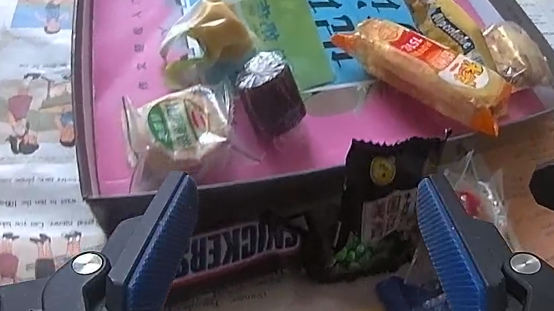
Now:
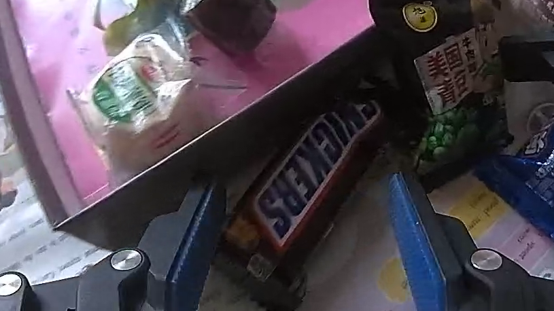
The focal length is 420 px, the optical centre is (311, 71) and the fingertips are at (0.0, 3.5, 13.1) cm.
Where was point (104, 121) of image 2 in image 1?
[150, 138]
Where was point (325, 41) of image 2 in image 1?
[329, 153]
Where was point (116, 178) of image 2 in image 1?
[140, 184]
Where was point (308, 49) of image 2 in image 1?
[315, 153]
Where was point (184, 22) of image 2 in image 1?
[235, 91]
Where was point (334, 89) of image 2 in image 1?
[305, 196]
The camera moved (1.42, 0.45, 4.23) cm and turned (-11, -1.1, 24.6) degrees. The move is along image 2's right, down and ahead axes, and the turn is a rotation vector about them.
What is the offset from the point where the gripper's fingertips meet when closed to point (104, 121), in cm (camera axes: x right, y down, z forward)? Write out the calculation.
Same point in image 1: (150, 138)
Lens distortion: too large to triangulate
Depth ≈ 11.7 cm
Right of the camera ≈ -6.3 cm
Down from the camera ≈ 1.6 cm
From the fingertips = (right, down, depth) - fingertips = (-6.3, 1.6, 11.7) - (0.0, 3.5, 13.1) = (-6.3, -1.9, -1.4) cm
Would closing now pinch that exact spot? no
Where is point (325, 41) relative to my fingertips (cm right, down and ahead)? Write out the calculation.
Same point in image 1: (329, 153)
Lens distortion: small
Corrected for the turn = (329, 153) rotated by (11, 1.1, -24.6) degrees = (352, 57)
Shift in x = 352 - 325 = 27 px
Pixels from centre = 352 - 311 = 41 px
Depth = (focal length * move right - pixels from centre * move ahead) / shift = (420 * 1.42 - 41 * 4.23) / 27 = (596.4 - 173.43) / 27 = 422.97 / 27 = 15.7 cm
Right of the camera = (x - centre x) * depth / focal length = (325 - 311) * 15.7 / 420 = 0.5 cm
Down from the camera = (y - centre y) * depth / focal length = (41 - 71) * 15.7 / 420 = -1.1 cm
From the fingertips = (right, down, depth) - fingertips = (0.5, -1.1, 15.7) - (0.0, 3.5, 13.1) = (0.5, -4.6, 2.6) cm
Would closing now pinch that exact spot? no
